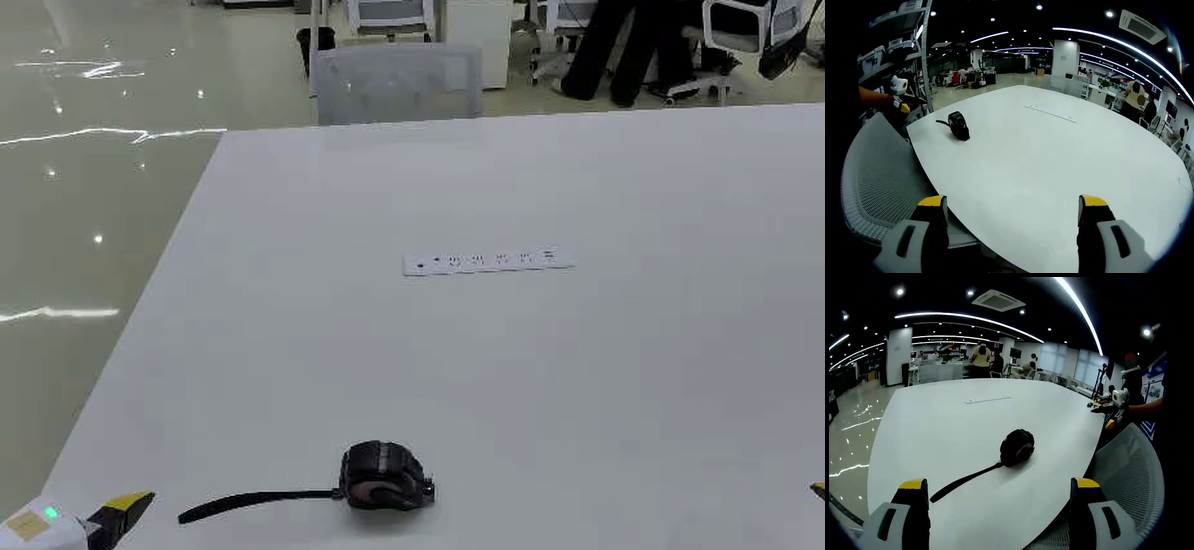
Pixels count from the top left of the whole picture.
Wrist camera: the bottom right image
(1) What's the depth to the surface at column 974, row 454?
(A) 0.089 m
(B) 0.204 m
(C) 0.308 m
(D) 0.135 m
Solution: C
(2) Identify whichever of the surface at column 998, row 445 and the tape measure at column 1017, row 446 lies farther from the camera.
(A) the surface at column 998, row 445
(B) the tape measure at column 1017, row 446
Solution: A
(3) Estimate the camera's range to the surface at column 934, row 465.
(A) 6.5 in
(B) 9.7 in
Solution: B
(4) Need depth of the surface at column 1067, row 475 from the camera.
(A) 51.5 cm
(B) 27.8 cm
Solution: B
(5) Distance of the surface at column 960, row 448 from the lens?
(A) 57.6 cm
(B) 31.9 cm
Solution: B
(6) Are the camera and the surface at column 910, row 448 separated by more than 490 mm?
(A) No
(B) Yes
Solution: A
